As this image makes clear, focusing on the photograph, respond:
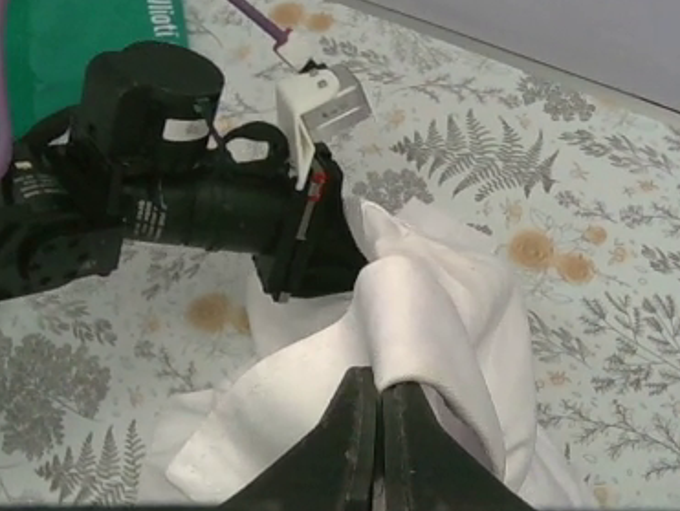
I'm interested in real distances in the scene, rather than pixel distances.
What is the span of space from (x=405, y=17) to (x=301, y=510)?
0.766m

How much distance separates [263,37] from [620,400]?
52.2cm

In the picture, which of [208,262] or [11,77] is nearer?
[208,262]

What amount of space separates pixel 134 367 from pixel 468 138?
1.211 ft

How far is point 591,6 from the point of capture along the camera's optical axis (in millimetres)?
649

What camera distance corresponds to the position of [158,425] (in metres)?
0.600

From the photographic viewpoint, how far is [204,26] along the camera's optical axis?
81.6cm

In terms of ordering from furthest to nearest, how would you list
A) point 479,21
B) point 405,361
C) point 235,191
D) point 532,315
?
point 479,21
point 532,315
point 235,191
point 405,361

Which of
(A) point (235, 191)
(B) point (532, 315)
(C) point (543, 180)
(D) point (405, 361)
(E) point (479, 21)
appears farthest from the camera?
(E) point (479, 21)

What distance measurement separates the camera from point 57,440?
0.609 m

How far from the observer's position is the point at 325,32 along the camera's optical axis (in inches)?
30.82

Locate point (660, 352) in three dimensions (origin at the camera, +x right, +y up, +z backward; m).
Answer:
(0.258, -0.078, -0.558)

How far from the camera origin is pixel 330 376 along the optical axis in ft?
0.532

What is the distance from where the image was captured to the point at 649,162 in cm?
64.2

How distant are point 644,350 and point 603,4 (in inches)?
12.28

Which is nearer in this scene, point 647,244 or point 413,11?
point 647,244

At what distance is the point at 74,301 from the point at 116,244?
0.907 feet

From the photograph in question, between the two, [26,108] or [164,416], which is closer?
[164,416]

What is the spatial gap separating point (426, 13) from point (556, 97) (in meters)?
0.179

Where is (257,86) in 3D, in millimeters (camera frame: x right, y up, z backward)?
(-84, 174, -761)

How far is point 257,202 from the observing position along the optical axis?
1.511 ft

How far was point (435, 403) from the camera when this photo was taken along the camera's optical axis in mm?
134

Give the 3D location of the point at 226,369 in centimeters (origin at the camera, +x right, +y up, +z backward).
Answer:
(-9.5, -9.7, -61.4)
